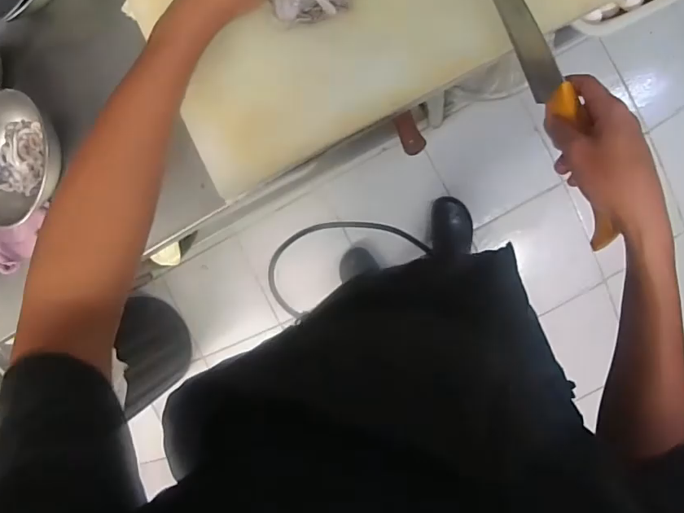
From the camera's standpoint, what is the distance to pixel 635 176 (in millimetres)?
305

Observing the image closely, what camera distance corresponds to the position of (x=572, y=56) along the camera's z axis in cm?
113.0

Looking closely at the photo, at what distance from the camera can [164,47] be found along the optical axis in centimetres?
30.8

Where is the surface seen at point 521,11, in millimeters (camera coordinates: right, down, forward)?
(161, -203, 372)

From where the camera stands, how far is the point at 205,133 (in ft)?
1.50

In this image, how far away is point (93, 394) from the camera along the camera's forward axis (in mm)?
258

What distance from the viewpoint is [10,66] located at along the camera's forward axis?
1.819ft

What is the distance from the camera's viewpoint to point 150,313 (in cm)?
144.7

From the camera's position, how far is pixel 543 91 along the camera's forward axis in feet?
1.28

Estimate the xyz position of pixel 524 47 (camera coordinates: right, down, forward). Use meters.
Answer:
(0.166, -0.178, 0.391)

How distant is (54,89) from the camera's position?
575mm
